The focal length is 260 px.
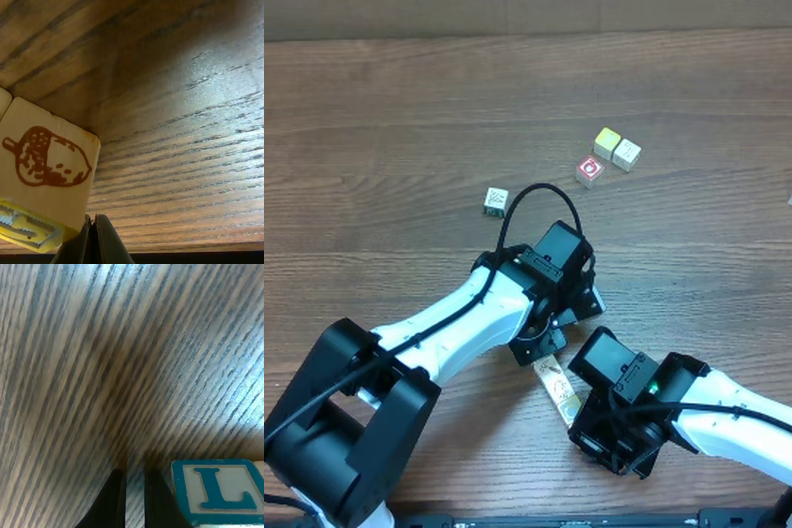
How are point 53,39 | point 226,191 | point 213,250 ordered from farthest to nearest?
1. point 213,250
2. point 226,191
3. point 53,39

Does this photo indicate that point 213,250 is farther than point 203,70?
Yes

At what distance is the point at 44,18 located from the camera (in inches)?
2.23

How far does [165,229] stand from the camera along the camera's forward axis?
12.7cm

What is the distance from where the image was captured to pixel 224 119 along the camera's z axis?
0.074 metres

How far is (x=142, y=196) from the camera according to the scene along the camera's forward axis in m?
0.107

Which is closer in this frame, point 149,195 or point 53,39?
point 53,39

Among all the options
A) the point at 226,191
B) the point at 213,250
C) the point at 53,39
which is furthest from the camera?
the point at 213,250

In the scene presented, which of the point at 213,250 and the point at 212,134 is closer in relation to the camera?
the point at 212,134

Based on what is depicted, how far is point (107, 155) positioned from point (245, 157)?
0.139 feet

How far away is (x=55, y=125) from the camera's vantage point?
0.078m

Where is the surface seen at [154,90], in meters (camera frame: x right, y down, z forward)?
(0.005, -0.011, 0.069)

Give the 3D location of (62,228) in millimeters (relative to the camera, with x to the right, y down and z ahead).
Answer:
(-18, 26, 68)

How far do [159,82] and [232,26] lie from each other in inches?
0.77

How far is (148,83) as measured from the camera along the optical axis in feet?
0.221

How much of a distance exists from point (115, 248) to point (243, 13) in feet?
0.195

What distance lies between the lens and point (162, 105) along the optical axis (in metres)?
0.072

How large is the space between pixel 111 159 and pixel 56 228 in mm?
32

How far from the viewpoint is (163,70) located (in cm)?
6.4

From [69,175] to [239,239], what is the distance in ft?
0.293

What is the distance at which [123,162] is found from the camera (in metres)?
0.092

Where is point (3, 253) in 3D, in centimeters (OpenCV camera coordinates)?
(-10.4, 9.9, 19.8)

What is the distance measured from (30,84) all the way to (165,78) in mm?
37
